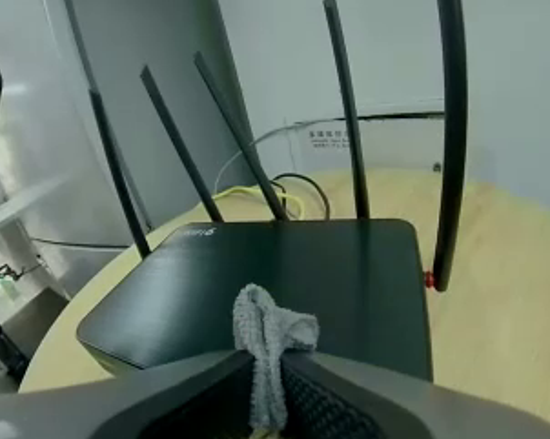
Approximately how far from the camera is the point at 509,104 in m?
0.285

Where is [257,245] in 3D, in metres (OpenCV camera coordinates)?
(-0.014, 0.021, 0.221)

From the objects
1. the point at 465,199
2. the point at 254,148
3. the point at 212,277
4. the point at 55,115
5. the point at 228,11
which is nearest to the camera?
the point at 212,277

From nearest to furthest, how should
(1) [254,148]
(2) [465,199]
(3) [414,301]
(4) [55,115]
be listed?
(3) [414,301] → (2) [465,199] → (4) [55,115] → (1) [254,148]

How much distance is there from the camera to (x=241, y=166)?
738 mm

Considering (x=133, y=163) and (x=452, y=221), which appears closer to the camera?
(x=452, y=221)

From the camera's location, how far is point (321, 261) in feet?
0.611

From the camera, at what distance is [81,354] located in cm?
20.0

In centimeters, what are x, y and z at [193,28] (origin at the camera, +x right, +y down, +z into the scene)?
(-18.8, -44.4, 54.8)

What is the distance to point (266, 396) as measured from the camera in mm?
94

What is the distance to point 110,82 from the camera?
1.212 feet

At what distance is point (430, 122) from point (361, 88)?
0.384 feet

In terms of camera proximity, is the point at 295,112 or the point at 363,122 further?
the point at 295,112

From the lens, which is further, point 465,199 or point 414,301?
point 465,199

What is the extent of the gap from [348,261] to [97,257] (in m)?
0.504

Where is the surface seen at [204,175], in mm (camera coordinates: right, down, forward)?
(-160, -100, 612)

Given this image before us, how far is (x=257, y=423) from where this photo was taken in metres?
0.092

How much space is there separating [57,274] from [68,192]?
39.3 cm

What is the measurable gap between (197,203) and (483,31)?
0.578 metres

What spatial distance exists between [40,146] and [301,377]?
0.551 m

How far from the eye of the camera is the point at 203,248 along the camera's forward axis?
0.237 metres

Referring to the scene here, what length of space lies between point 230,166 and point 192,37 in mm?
326

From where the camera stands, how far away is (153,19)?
0.434 meters
